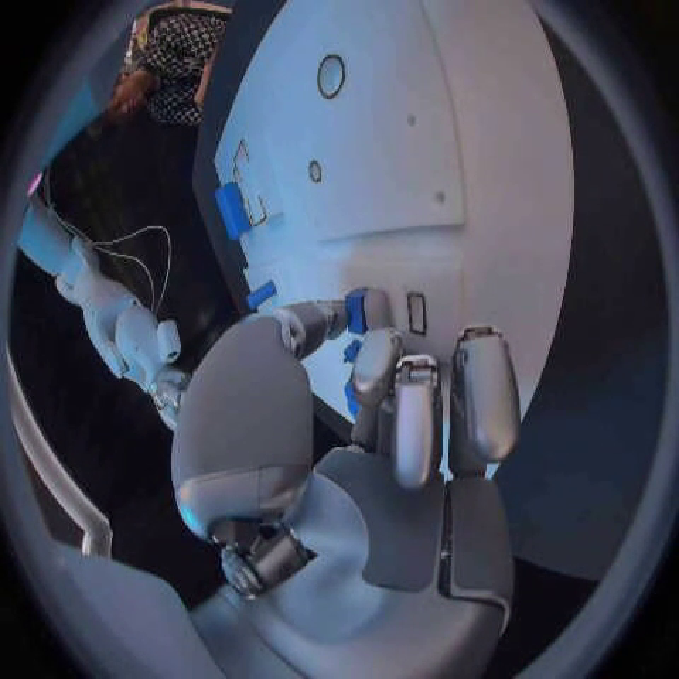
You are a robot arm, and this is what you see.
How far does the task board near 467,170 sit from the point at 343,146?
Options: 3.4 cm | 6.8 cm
6.8 cm
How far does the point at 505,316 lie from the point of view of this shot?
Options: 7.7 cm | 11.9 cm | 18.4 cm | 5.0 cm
7.7 cm
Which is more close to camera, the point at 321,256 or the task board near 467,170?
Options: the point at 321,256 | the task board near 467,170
the task board near 467,170
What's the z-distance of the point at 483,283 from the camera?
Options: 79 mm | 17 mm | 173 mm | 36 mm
79 mm
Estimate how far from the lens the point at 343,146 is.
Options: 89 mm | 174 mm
89 mm
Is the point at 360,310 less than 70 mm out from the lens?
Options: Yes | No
No
